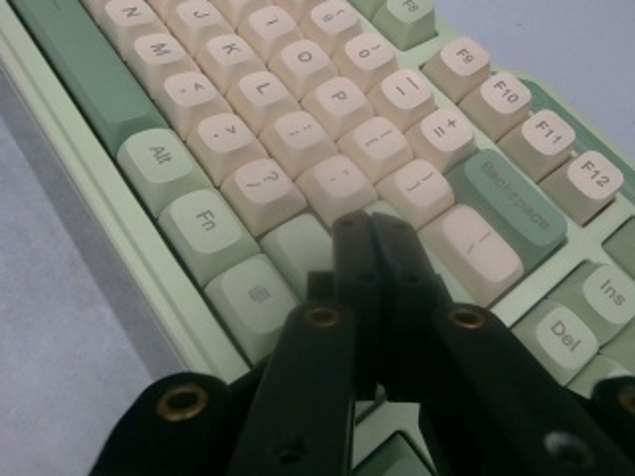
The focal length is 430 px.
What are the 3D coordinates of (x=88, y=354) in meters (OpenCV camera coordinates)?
(-0.061, 0.031, 0.116)

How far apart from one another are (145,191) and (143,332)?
0.129ft

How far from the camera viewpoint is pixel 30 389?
0.110 meters

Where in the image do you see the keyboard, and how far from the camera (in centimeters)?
[310, 110], 13.5 centimeters

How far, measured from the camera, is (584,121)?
0.149 meters

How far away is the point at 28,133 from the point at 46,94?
0.024 metres

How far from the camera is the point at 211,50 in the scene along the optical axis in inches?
5.33

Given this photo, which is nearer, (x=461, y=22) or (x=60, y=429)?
(x=60, y=429)

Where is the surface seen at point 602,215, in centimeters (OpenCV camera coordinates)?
(8.9, -0.7, 13.1)

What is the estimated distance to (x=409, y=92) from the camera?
13.5cm

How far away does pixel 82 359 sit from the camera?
115 millimetres

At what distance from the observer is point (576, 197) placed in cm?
12.6

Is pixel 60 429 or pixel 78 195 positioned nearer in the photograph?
pixel 60 429

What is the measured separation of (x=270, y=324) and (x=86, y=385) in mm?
54

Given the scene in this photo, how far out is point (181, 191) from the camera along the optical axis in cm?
11.4

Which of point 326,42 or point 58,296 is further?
point 326,42

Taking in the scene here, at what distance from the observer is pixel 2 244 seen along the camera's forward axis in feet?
0.414

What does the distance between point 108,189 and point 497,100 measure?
0.393ft
